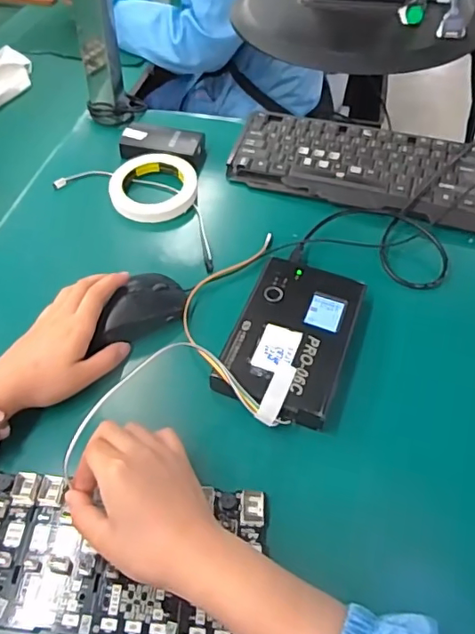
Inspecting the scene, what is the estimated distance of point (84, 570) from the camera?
375 mm

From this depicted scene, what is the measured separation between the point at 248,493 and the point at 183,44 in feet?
2.439

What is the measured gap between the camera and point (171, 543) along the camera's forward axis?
1.093 feet

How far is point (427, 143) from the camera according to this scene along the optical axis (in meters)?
0.654

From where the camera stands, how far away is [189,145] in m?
0.643

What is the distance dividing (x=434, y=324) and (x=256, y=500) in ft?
0.791

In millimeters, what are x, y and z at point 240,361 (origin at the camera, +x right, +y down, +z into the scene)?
(-1, 34, 459)

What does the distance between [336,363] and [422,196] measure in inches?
9.95

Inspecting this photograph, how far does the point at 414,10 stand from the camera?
1.636 ft

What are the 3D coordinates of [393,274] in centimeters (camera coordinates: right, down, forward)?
(15.6, -5.0, 56.0)

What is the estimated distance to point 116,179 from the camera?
0.612m

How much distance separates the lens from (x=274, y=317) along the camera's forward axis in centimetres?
49.1

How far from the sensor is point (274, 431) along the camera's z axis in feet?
1.478

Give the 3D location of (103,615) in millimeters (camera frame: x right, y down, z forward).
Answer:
(-91, 192, 361)

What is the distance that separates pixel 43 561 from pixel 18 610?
0.031 metres

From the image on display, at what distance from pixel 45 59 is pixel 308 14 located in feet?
1.826

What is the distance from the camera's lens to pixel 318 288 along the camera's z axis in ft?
1.693
